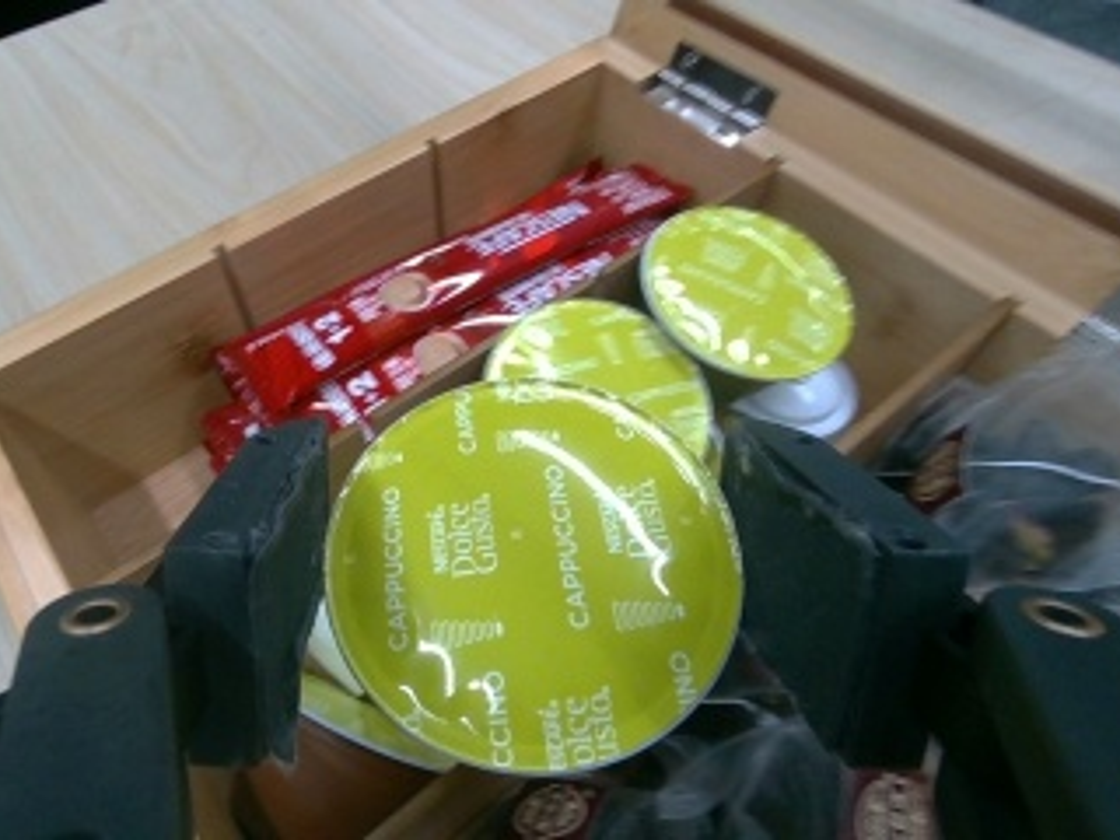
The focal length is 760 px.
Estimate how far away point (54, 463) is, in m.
0.21
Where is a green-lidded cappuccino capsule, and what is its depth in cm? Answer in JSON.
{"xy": [530, 572], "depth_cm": 8.0}
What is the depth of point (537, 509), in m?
0.08
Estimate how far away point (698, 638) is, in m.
0.08
